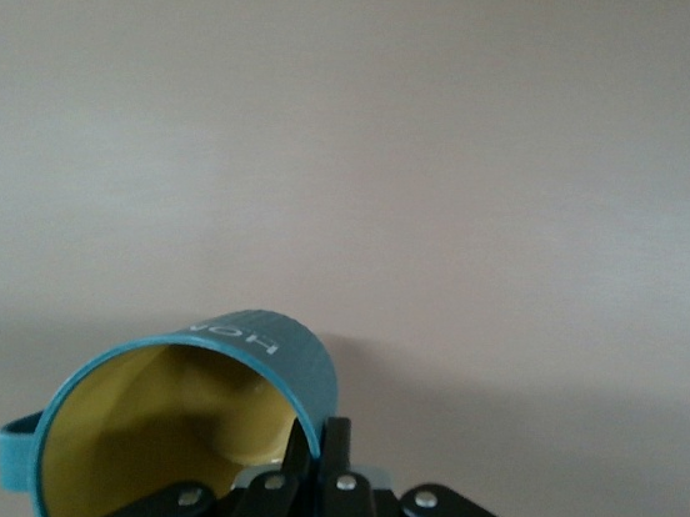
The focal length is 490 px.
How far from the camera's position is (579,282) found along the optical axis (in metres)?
0.283

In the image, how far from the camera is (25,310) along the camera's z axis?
1.009ft

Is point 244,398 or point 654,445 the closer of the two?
point 244,398

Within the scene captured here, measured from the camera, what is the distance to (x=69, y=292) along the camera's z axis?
0.306m

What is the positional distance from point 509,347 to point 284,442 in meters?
0.145

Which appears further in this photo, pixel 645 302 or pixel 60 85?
pixel 60 85

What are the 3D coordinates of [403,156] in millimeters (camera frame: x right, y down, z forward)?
(35, -62, 295)

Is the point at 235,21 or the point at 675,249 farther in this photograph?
the point at 235,21

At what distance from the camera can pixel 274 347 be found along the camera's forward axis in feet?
0.509

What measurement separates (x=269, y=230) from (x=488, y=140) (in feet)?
0.471

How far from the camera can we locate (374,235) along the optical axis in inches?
11.57

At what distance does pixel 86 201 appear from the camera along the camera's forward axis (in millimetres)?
308

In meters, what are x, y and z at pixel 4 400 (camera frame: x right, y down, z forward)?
(-0.215, 0.090, 0.306)

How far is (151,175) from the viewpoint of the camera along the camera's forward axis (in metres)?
0.306

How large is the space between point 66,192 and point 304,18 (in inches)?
7.30

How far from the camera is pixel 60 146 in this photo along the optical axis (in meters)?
0.311

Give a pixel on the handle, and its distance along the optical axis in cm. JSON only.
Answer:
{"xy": [15, 450], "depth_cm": 13.8}

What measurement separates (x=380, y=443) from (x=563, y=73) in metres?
0.250
